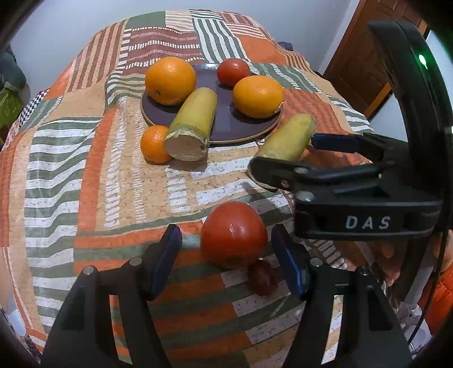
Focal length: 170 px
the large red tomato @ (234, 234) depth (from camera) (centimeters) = 9.6
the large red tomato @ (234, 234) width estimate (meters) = 0.042
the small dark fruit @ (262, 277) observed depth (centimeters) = 10.1
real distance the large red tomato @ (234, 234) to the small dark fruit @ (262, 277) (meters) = 0.039
